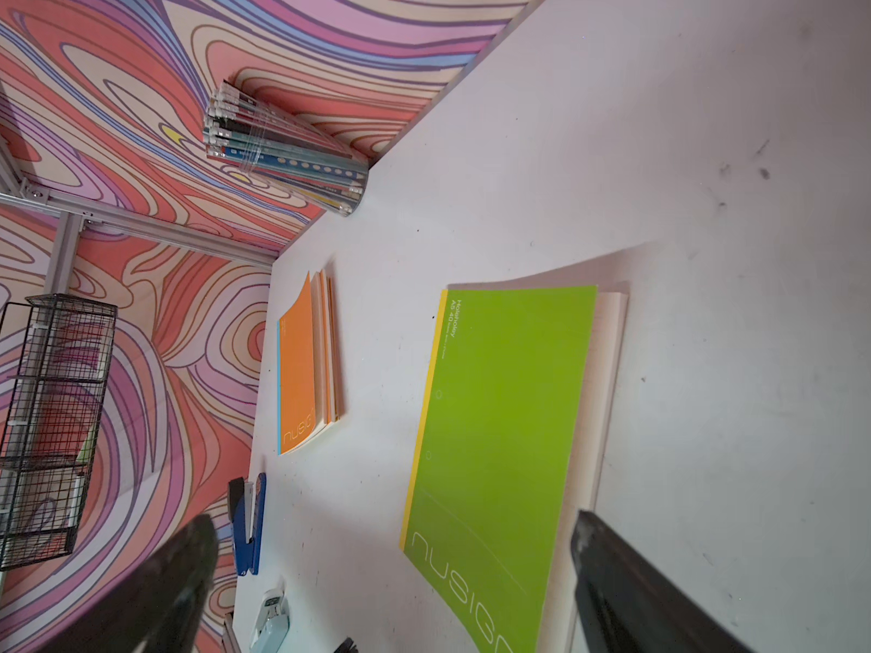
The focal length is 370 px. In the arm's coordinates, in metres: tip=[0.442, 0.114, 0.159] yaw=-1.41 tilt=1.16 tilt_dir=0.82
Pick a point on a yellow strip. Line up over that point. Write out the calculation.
Yellow strip: at (440, 320)
Spot straight below the gripper: (649, 507)
Gap right in the image ≈ -0.138 m
Gap up in the image ≈ 0.130 m
Image right, in the arm's axes = (cos(yaw), sin(yaw)) = (cos(-1.41), sin(-1.41)) = (0.160, -0.987)
Image up, in the arm's axes = (-sin(yaw), cos(yaw)) = (0.987, 0.160)
Move = gap right · image right + gap up · image up = -0.138 · (0.160, -0.987) + 0.130 · (0.987, 0.160) = (0.106, 0.157) m
Target = tip + move = (0.442, 0.114) + (0.106, 0.157) = (0.548, 0.271) m
Distance to move = √(0.106² + 0.157²) = 0.189 m
Lined up to begin with (within 0.02 m)? 0.189 ≥ 0.02, so no
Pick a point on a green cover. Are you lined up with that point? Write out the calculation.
Green cover: at (509, 352)
Spot straight below the gripper: (649, 507)
Gap right in the image ≈ -0.068 m
Gap up in the image ≈ 0.086 m
Image right, in the arm's axes = (cos(yaw), sin(yaw)) = (cos(-1.41), sin(-1.41)) = (0.160, -0.987)
Image up, in the arm's axes = (-sin(yaw), cos(yaw)) = (0.987, 0.160)
Move = gap right · image right + gap up · image up = -0.068 · (0.160, -0.987) + 0.086 · (0.987, 0.160) = (0.074, 0.081) m
Target = tip + move = (0.442, 0.114) + (0.074, 0.081) = (0.516, 0.195) m
Distance to move = √(0.074² + 0.081²) = 0.110 m
Lined up (within 0.02 m)? 0.110 ≥ 0.02, so no
